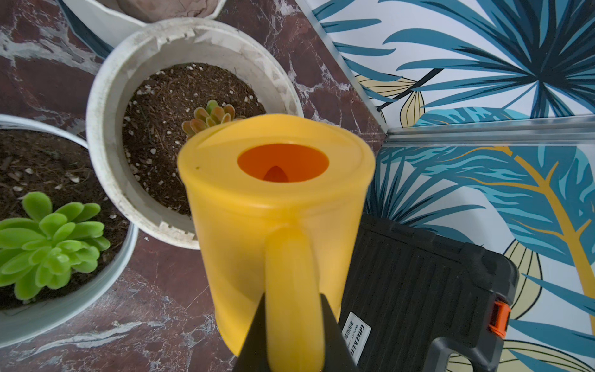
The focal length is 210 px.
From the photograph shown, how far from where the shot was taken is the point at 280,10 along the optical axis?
0.337 metres

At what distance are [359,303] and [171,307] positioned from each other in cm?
28.9

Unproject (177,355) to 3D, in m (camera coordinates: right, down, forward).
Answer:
(-0.175, 0.230, 0.313)

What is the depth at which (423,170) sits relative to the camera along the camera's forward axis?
52.7 centimetres

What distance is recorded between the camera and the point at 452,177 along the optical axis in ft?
1.558

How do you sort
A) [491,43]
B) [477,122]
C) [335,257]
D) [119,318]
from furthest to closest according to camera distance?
[477,122], [491,43], [119,318], [335,257]

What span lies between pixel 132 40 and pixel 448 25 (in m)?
0.413

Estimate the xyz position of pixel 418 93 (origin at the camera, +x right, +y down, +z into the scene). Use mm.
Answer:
(260, -186, 460)

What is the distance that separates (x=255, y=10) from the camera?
0.312 m

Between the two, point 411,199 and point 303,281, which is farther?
point 411,199

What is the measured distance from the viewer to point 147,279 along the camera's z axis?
0.908ft

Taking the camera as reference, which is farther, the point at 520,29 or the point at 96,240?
the point at 520,29

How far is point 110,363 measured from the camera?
0.264m

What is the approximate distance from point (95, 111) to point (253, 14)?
10.87 inches

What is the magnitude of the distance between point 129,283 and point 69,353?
8.3 centimetres

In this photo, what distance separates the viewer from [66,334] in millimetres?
236

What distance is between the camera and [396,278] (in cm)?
34.3

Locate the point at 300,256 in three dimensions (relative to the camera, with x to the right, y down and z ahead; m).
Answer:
(0.001, 0.020, 0.067)

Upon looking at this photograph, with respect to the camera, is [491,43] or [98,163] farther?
[491,43]

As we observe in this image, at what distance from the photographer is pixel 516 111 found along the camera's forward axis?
0.400 meters

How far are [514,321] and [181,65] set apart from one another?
538 millimetres

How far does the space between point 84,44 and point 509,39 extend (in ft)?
1.764

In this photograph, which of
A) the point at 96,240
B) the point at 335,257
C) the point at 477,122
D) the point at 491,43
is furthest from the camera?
the point at 477,122
